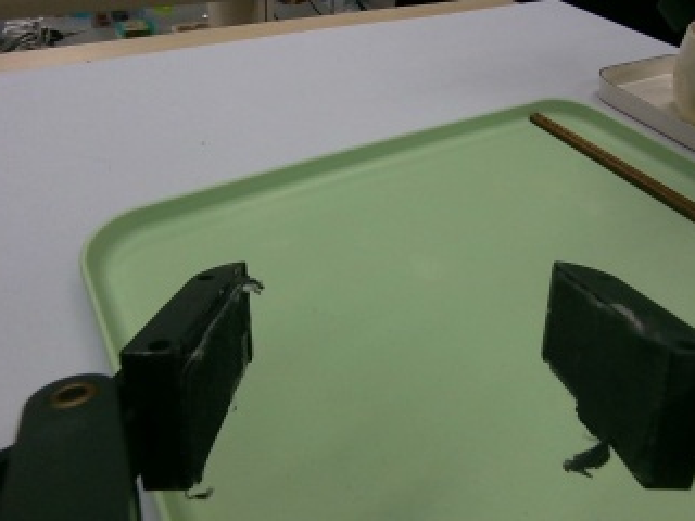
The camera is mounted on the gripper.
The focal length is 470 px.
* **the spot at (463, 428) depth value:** 7.2 inches
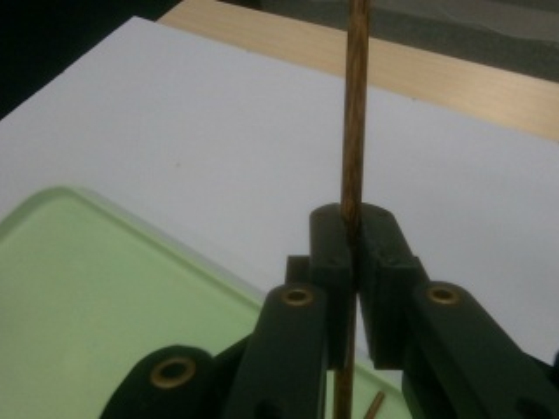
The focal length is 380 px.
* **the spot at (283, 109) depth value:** 14.7 inches
